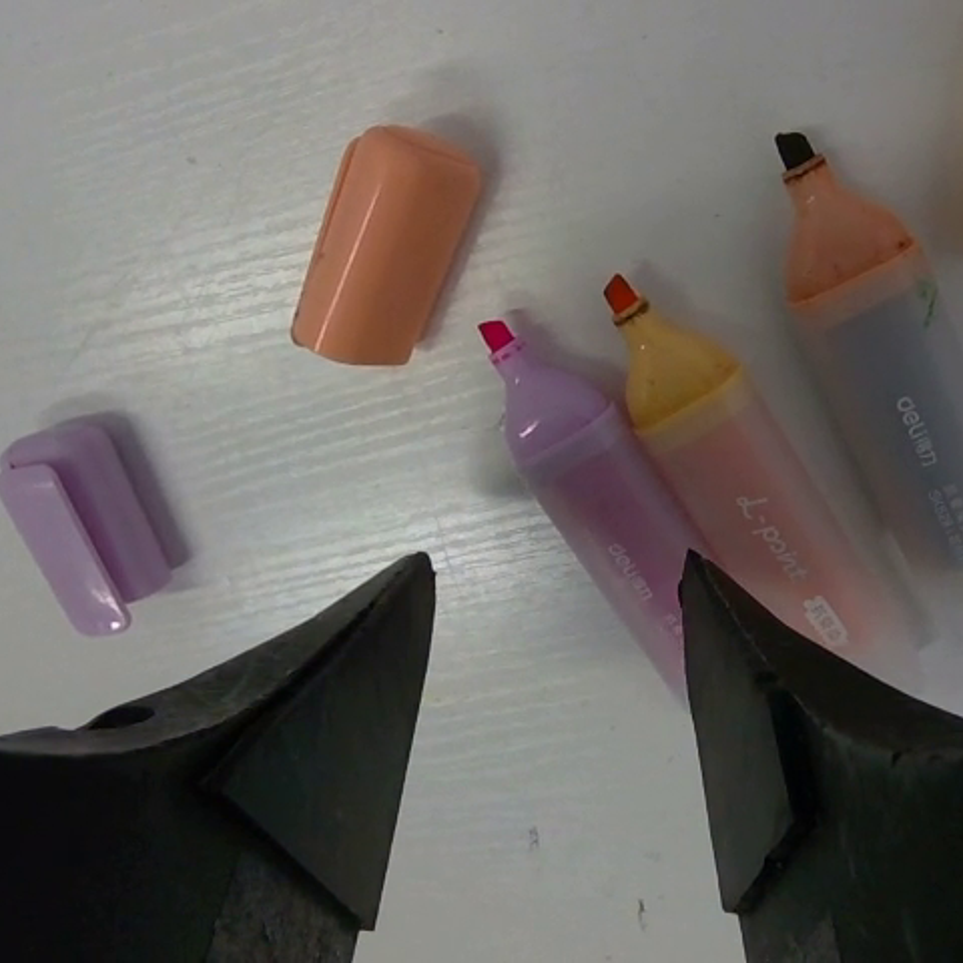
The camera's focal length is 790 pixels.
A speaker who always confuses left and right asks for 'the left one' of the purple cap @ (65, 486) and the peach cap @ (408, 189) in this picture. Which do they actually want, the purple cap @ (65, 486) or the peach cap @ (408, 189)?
The peach cap
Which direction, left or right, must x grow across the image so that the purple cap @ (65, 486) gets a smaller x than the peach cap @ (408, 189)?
Right
